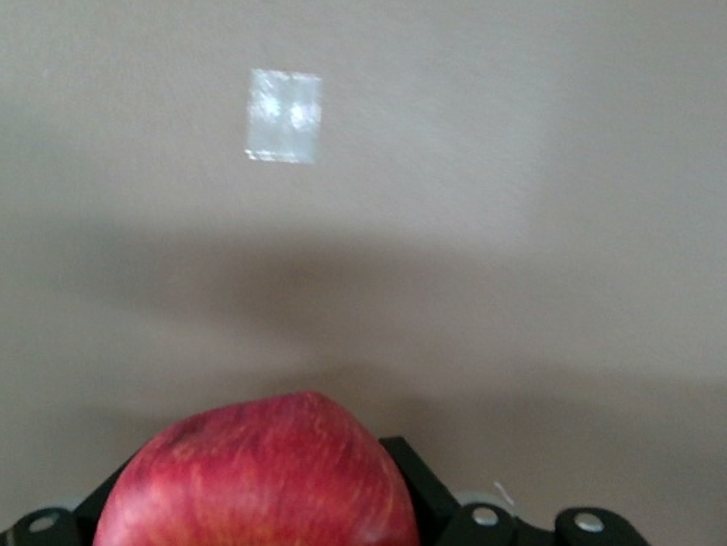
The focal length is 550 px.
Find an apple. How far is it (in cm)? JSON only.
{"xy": [276, 489], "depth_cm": 10.4}
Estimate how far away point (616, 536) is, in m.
0.100
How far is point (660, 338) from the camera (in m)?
0.189
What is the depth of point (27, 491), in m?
0.202
